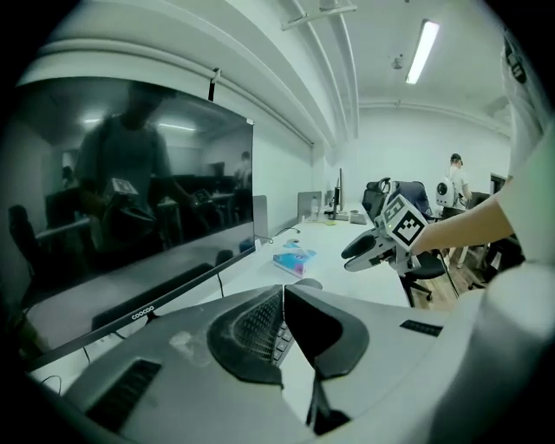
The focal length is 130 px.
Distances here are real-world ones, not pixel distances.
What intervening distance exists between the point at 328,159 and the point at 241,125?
2.294 m

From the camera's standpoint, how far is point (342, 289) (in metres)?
0.336

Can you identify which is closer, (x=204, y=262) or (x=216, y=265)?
(x=204, y=262)

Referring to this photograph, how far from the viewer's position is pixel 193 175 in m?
0.200

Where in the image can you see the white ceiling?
(372, 52)

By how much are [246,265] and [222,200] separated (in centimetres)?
30.2

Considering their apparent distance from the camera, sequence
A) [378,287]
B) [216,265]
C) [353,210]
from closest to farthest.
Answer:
1. [216,265]
2. [378,287]
3. [353,210]

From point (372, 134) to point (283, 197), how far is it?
2.563m

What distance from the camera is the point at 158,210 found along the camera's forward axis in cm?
15.7

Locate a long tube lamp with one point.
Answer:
(426, 48)

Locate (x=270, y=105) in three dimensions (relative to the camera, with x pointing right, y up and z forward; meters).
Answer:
(-0.069, 1.001, 0.905)

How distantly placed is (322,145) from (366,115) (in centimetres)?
155.9

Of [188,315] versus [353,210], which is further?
[353,210]

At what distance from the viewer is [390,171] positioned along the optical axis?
2075 mm

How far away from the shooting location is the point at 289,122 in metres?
1.216

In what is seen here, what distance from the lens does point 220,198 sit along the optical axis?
261mm

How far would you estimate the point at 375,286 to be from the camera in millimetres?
321

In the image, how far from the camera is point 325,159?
1983mm

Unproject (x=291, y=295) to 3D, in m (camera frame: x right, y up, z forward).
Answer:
(0.010, -0.058, 0.095)
